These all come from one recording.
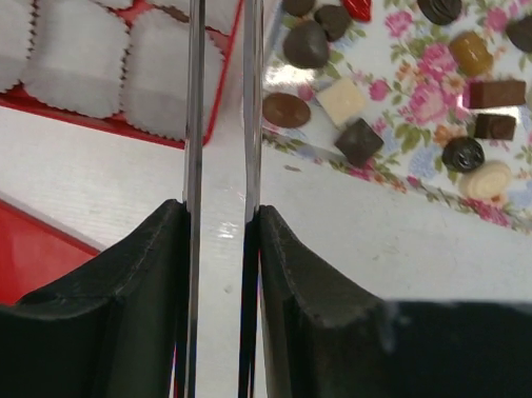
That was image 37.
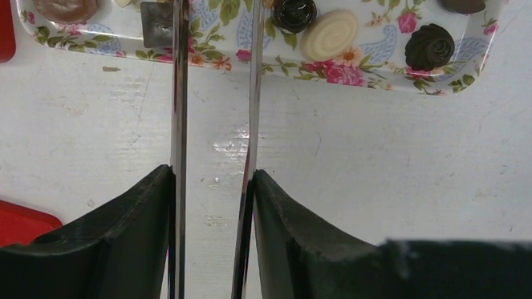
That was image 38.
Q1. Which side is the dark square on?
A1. Left

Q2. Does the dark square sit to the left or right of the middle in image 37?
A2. Right

